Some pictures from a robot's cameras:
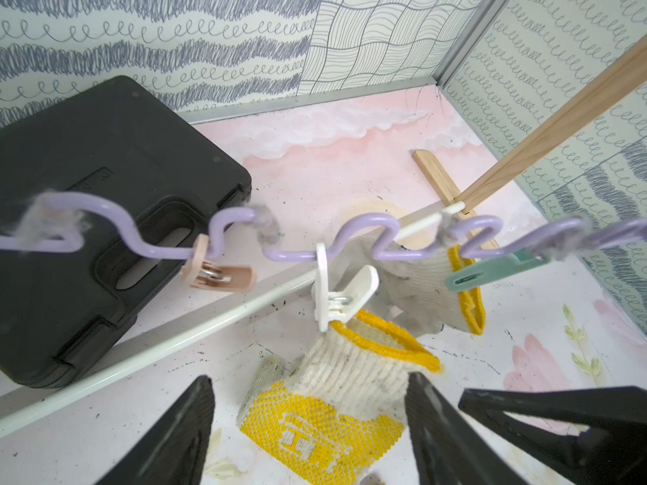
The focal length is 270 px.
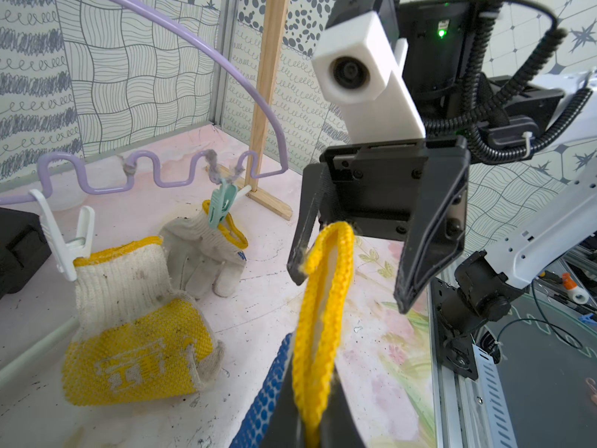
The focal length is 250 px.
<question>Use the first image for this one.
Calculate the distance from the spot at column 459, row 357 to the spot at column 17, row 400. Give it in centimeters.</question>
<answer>43.0 cm</answer>
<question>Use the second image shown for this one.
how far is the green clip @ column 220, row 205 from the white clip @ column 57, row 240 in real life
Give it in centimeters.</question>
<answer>13.1 cm</answer>
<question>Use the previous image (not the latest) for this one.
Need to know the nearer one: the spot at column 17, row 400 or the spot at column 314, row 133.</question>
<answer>the spot at column 17, row 400</answer>
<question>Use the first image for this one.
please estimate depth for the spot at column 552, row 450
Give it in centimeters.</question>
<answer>16.4 cm</answer>
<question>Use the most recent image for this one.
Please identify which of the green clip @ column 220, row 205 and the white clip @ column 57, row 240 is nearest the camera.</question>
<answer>the white clip</answer>
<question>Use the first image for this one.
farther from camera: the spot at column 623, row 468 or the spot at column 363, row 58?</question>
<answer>the spot at column 363, row 58</answer>
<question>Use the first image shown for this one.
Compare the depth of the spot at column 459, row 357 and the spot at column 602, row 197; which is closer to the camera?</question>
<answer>the spot at column 459, row 357</answer>
